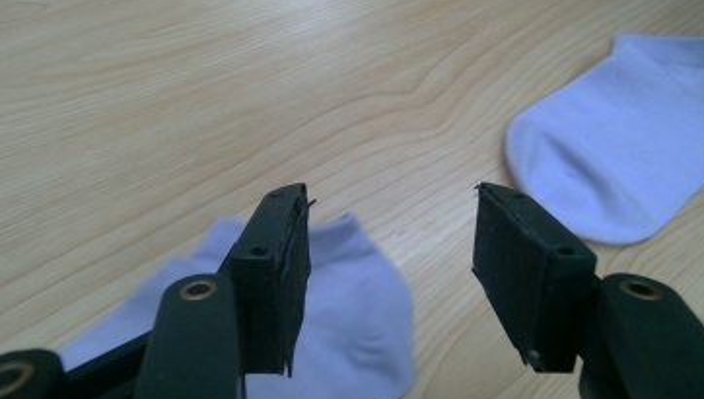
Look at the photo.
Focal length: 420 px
is the point at 631,76 more distant from the lens than the point at 331,273 Yes
If I'm looking through this camera, how far away is the point at 547,308? Approximately 74 millimetres
Need depth of the point at 666,211 from the camera. Approximately 193 millimetres
